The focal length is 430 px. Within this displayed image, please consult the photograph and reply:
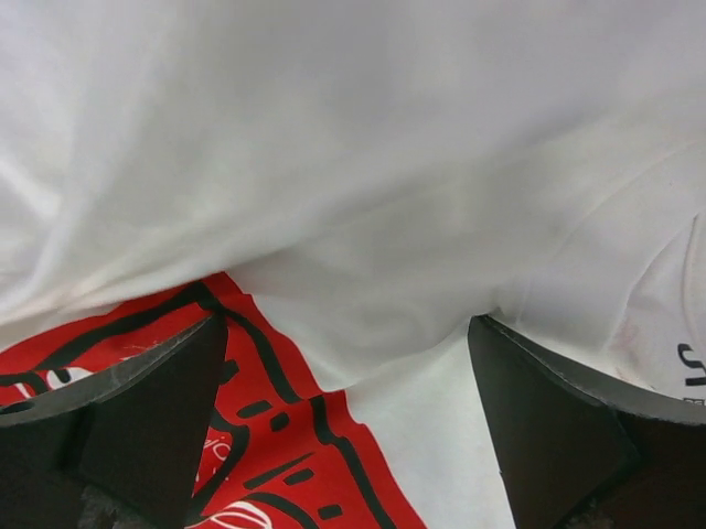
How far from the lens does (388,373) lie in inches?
6.56

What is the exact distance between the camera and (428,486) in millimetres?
186

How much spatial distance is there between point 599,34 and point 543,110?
23 millimetres

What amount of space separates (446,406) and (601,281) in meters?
0.07

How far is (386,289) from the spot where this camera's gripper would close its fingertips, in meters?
0.02

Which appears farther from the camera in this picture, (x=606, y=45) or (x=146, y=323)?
(x=146, y=323)

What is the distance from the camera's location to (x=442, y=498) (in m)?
0.19

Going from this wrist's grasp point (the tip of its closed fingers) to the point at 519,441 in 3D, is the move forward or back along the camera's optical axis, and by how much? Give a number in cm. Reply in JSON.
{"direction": "back", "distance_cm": 4.3}

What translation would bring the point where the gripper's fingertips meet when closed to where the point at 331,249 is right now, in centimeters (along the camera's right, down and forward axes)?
(-0.5, -2.6, 0.2)

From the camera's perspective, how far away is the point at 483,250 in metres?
0.14

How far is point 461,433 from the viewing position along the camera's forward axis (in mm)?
174

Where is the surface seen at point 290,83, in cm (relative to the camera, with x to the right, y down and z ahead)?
(-1.9, -5.6, 13.3)

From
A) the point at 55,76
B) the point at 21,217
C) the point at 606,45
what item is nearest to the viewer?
the point at 606,45

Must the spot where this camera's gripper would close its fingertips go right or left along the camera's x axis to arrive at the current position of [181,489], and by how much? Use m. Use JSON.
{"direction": "left", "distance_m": 0.042}

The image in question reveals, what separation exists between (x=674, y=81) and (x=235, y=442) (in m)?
0.19

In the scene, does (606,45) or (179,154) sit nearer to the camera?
(606,45)

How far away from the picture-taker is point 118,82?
13.9 cm

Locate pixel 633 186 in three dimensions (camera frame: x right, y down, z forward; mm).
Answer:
(88, -24, 132)

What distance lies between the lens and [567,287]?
14.0 cm

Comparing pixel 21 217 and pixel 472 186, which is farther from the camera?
pixel 21 217

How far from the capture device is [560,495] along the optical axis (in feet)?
0.28

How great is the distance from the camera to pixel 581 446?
77mm

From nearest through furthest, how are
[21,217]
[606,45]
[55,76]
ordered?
[606,45] → [55,76] → [21,217]

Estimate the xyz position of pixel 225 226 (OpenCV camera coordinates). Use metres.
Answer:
(-0.043, -0.014, 0.150)

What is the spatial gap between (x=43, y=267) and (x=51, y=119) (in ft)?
0.17

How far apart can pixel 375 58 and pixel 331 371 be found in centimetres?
10.9

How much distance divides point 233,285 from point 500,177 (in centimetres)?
9.8
